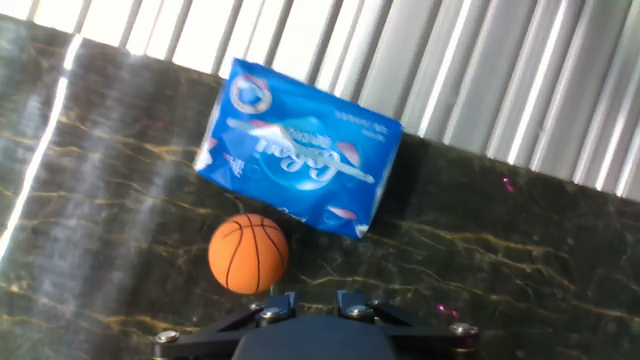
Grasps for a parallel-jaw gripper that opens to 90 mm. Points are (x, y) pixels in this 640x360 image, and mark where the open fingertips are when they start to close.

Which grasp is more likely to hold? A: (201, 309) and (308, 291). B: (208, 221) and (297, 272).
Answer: B

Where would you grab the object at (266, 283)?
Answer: [[211, 216], [291, 286]]

